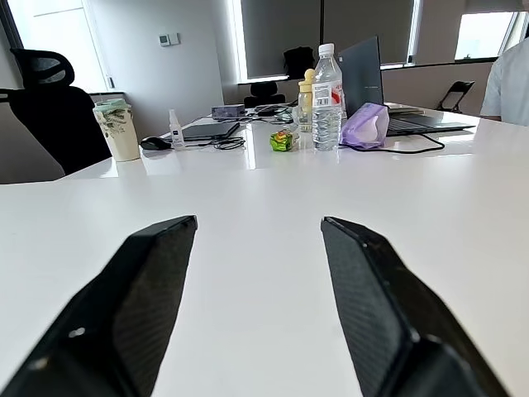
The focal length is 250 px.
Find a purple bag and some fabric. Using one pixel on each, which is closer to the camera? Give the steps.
Purple bag: pixel (364, 131), depth ≈ 57.5 cm
Fabric: pixel (506, 101), depth ≈ 89.3 cm
Compare the depths: 57.5 < 89.3
Closer to the camera: purple bag
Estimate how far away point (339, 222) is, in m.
0.086
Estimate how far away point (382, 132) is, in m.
0.570
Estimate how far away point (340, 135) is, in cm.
61.5
